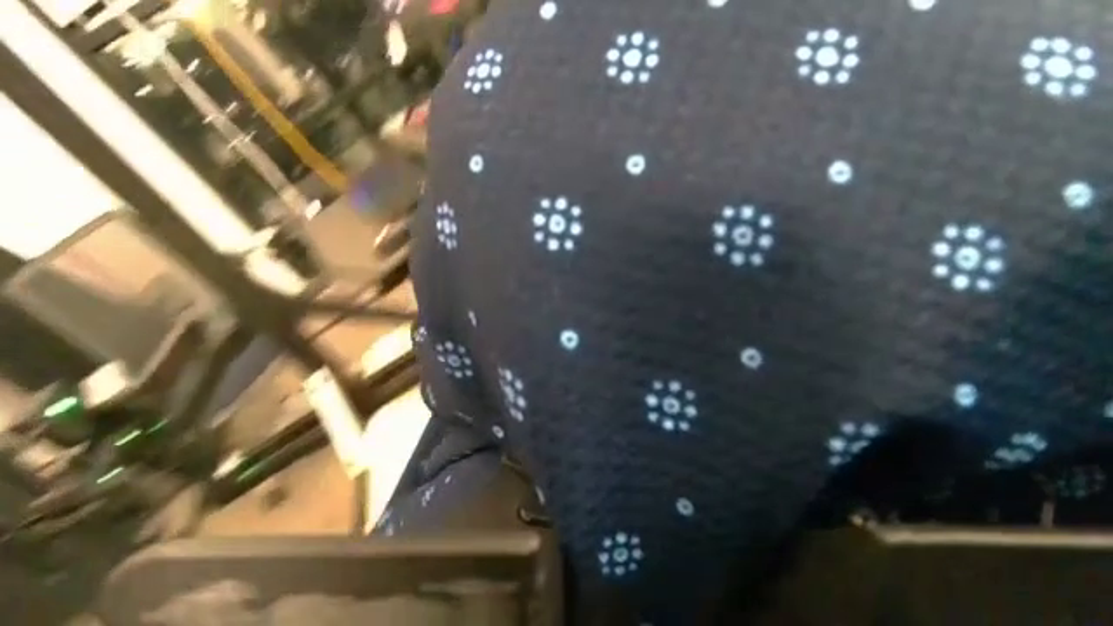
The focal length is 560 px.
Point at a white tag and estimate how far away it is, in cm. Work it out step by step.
Location: (326, 397)
Endpoints: (314, 372), (364, 468)
Span in the image = √((364 − 314)² + (468 − 372)²) = 108 px
Real span ≈ 15.6 cm
Distance = focal length × real span / span in the image = 560 × 15.6 / 108 = 80.9 cm
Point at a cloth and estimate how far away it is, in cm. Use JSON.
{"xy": [762, 261], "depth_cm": 6.5}
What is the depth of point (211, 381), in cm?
94.2
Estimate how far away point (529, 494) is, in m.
0.065
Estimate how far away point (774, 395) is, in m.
0.064
